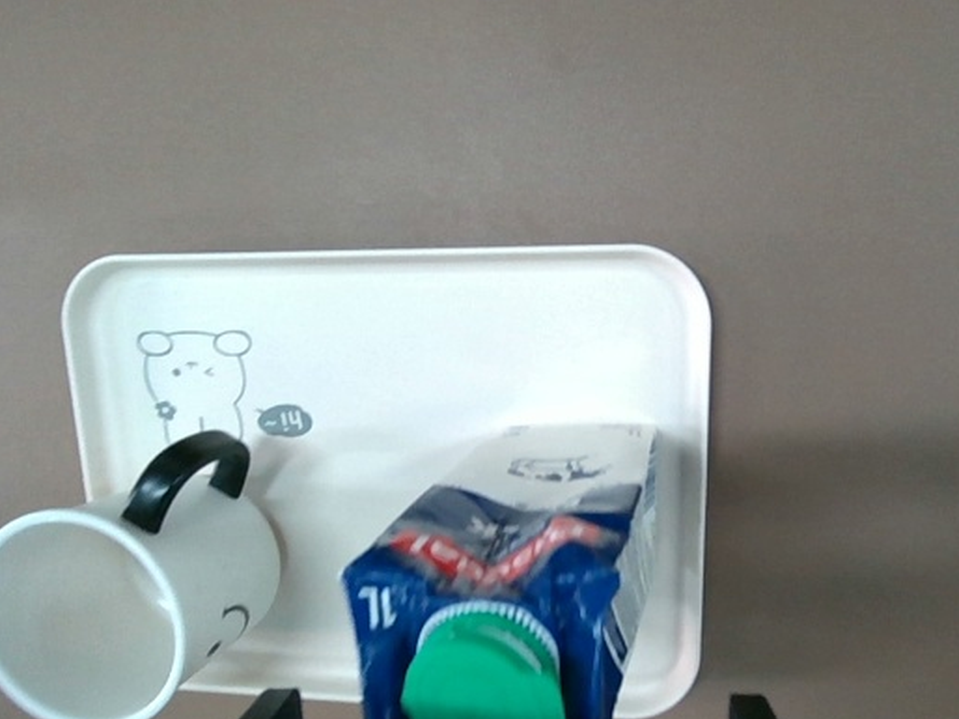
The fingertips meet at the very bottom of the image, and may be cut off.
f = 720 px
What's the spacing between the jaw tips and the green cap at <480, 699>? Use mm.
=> From the fingertips, the distance to the green cap at <480, 699> comes to 22 mm.
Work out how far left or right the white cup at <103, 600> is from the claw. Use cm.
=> Lining my fingers up with the white cup at <103, 600> takes a sideways move of 20.8 cm to the left.
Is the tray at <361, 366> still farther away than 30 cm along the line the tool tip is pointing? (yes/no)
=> no
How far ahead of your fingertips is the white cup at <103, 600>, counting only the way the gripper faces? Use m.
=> Moving straight along its axis, the tool tip reaches the level of the white cup at <103, 600> after 0.173 m.
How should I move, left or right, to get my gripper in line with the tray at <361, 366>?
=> The tray at <361, 366> lies to the gripper's left.
